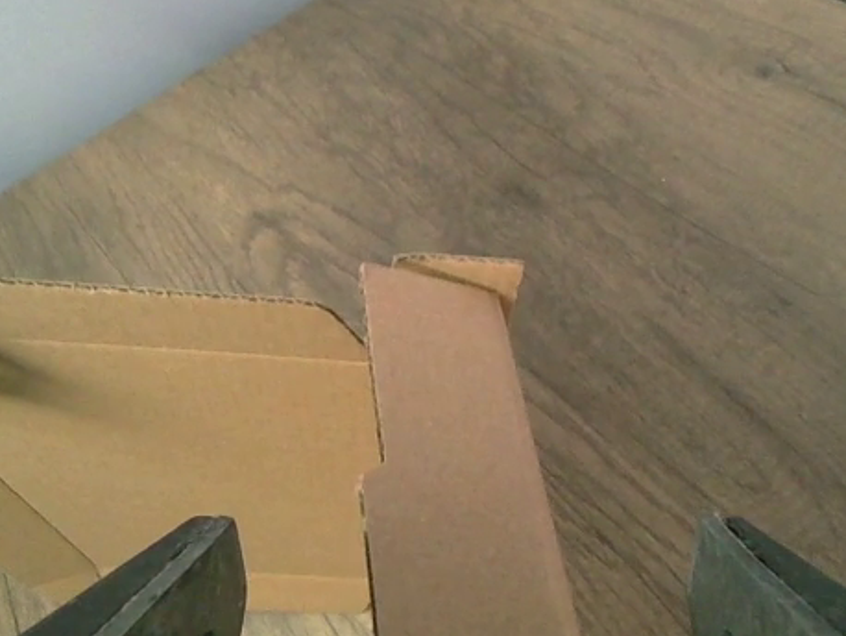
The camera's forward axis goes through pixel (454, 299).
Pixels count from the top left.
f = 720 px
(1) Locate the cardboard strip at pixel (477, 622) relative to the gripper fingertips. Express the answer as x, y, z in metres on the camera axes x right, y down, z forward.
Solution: (0.002, 0.010, 0.004)
